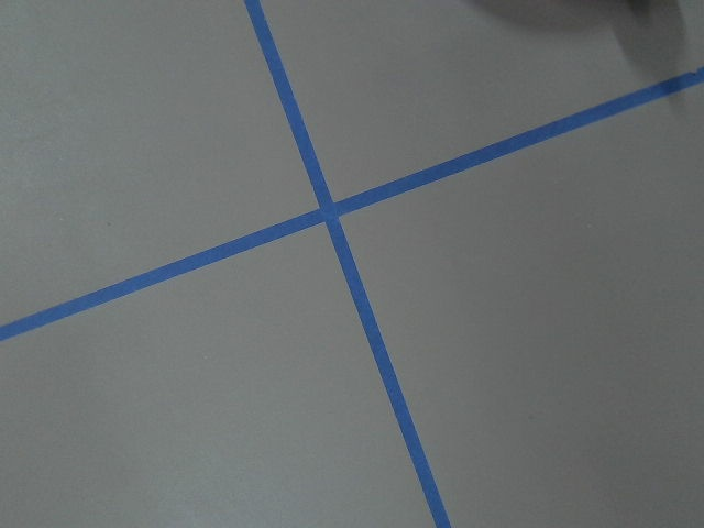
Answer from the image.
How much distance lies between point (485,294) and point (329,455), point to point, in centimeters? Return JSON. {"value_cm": 16.1}
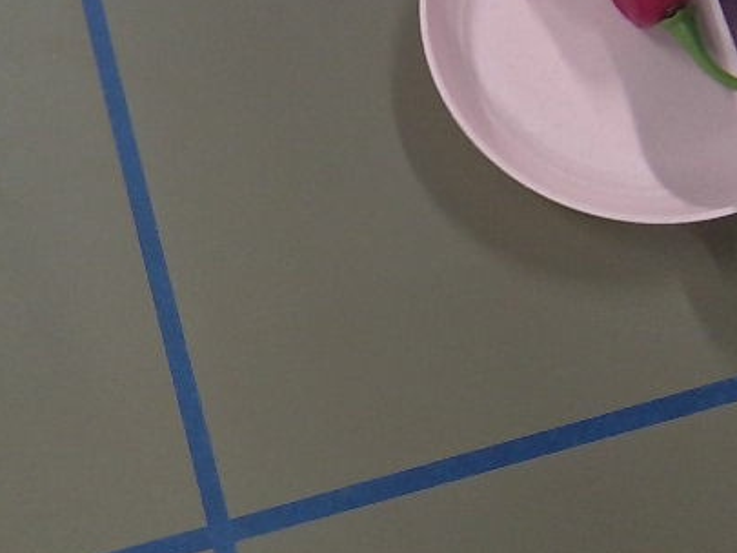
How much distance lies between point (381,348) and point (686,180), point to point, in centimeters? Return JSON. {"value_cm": 15.5}
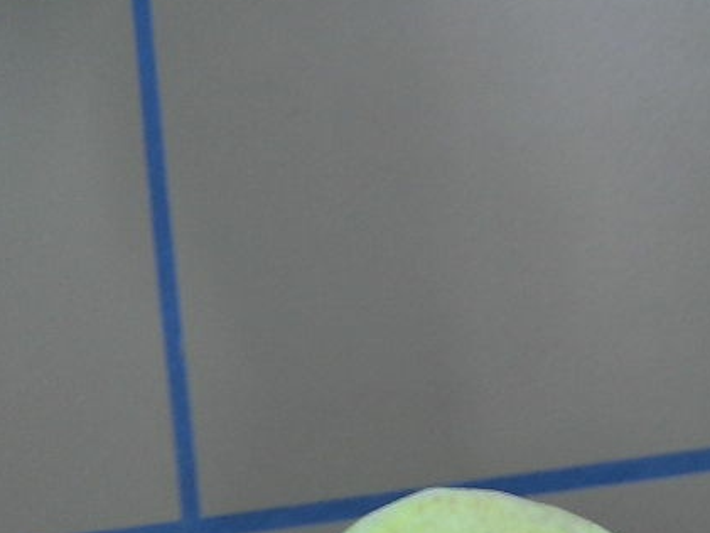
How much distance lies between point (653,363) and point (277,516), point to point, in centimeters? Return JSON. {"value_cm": 18.6}
